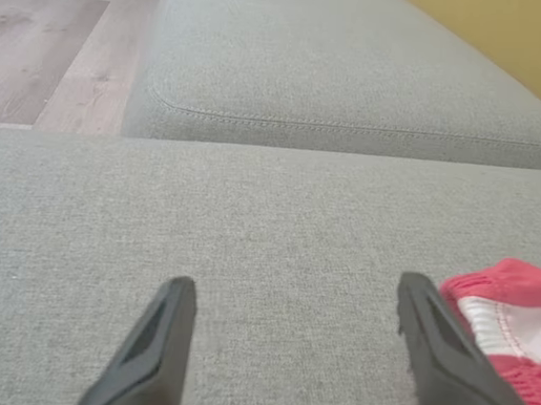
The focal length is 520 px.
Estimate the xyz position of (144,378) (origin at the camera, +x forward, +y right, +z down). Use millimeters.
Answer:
(77, -19, 27)

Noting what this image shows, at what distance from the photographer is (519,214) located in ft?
1.122

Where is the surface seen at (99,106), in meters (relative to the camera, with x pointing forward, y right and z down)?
(1.321, -0.425, -0.238)

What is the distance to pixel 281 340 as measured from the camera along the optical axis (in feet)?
0.715

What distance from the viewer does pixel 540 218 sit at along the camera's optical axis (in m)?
0.340

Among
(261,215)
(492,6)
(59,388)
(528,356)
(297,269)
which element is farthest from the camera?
(492,6)

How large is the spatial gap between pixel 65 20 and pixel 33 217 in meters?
1.866

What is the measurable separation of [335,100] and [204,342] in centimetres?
41.7

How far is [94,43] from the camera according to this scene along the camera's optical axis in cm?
174.0

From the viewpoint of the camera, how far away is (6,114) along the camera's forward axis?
1220 millimetres

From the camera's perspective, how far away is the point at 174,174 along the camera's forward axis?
34.4 centimetres

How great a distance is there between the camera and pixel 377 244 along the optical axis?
28.7cm

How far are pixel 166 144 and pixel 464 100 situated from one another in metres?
0.392

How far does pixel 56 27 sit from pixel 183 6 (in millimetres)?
1189

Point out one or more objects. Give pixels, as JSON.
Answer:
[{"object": "elastic waistband", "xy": [524, 382]}]

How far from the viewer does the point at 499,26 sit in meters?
0.907

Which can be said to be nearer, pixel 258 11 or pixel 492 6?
pixel 258 11

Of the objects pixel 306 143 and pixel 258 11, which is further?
pixel 258 11
